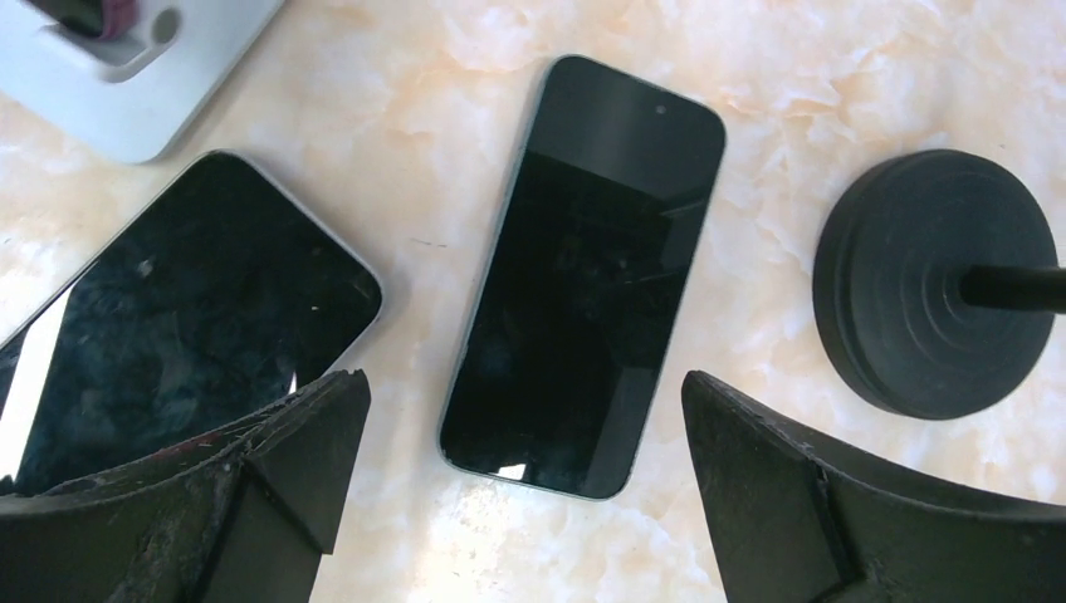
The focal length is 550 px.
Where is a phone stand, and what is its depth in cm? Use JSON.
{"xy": [938, 273], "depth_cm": 21.1}
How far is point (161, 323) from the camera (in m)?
0.159
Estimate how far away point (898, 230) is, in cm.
20.9
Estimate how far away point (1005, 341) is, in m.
0.221
